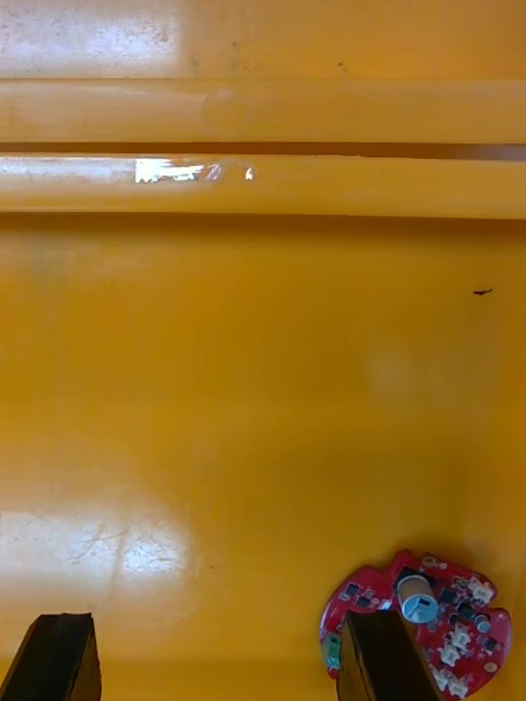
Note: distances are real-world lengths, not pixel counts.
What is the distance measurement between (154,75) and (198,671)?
28.0 cm

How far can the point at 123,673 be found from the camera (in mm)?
276

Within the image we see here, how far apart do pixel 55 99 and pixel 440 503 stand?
0.227 meters

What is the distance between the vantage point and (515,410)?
0.248 metres

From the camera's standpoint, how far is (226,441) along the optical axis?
24.1 centimetres

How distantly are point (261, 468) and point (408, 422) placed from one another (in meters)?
0.068

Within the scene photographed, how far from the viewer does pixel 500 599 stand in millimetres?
279

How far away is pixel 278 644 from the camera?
0.912ft

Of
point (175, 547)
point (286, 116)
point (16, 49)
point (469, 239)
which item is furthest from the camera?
point (175, 547)

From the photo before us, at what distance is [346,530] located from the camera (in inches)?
10.23

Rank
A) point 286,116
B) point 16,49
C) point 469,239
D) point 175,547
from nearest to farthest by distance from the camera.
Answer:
point 286,116
point 16,49
point 469,239
point 175,547

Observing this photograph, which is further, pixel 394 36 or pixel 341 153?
pixel 394 36

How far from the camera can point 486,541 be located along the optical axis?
268mm

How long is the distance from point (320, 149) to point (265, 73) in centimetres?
7.1

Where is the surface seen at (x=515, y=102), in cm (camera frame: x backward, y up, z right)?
(-14.8, 6.4, 6.5)

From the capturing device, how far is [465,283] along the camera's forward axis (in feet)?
0.751

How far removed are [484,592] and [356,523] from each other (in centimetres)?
6.9

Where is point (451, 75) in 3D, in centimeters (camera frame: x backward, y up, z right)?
(-20.6, 9.9, 6.8)

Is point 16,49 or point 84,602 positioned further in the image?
point 84,602

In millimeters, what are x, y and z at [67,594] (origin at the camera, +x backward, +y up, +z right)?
(-259, -121, -96)

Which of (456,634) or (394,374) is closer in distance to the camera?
(394,374)

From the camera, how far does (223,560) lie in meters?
0.260

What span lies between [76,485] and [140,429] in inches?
1.63
